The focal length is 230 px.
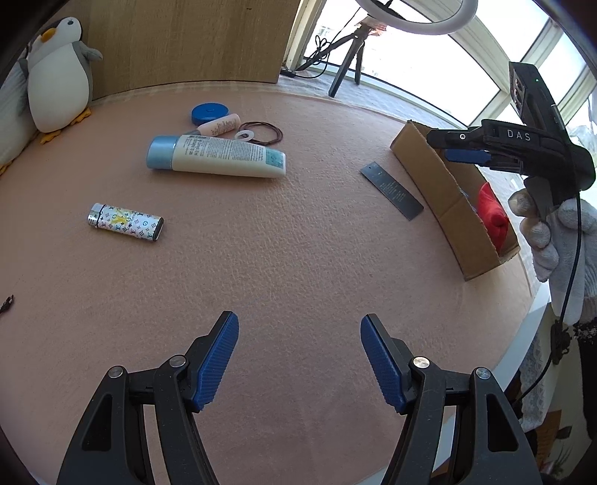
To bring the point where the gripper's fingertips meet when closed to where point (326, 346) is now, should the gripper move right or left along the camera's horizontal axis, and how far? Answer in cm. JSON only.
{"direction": "right", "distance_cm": 2.1}

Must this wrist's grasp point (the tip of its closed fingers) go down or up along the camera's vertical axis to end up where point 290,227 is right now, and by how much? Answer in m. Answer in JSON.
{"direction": "up", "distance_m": 0.059}

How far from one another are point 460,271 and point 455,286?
0.034 m

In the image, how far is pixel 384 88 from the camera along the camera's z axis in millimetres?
518

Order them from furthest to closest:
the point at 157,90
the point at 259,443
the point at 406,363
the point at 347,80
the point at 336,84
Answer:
the point at 347,80
the point at 336,84
the point at 157,90
the point at 259,443
the point at 406,363

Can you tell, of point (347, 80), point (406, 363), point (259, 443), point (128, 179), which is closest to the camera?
point (406, 363)

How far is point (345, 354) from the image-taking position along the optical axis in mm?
173

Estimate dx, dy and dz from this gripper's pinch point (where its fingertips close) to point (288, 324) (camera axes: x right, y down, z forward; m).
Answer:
(-0.009, 0.019, 0.041)

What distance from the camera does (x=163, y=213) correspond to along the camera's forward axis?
17.8 cm

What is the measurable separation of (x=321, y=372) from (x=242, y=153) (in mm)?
207

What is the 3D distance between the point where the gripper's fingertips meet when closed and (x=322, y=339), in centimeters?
5.7

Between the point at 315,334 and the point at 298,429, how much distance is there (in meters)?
0.080

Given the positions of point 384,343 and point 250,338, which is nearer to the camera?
point 384,343

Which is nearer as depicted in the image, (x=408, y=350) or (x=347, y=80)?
(x=408, y=350)

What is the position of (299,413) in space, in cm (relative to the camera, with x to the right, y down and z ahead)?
(-0.1, 11.9, 14.2)

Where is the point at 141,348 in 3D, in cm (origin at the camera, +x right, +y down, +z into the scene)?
(-11.5, 6.9, 12.8)

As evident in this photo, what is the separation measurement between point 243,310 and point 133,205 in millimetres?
145

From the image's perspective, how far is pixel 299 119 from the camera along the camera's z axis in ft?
0.987

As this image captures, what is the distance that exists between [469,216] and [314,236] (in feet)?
0.694

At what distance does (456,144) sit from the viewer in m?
0.156

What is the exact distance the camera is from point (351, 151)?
0.983 ft

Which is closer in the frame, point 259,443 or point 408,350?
point 408,350

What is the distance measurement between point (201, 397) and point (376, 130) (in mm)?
444

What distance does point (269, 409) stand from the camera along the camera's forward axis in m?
0.138

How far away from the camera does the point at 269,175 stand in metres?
0.217

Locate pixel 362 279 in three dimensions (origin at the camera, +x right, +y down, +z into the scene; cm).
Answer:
(5.9, 2.4, 21.0)

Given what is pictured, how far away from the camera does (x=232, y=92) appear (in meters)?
0.298
